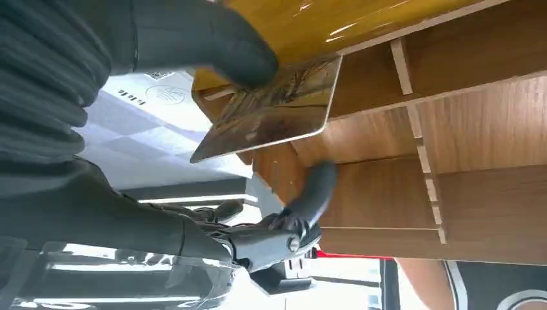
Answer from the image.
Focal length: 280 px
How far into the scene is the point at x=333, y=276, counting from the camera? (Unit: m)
3.186

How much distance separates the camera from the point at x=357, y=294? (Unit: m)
3.033

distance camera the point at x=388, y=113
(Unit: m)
0.177

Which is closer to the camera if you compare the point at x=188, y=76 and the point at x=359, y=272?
point at x=188, y=76

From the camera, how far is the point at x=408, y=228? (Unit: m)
0.181

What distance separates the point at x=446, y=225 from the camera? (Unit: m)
0.191

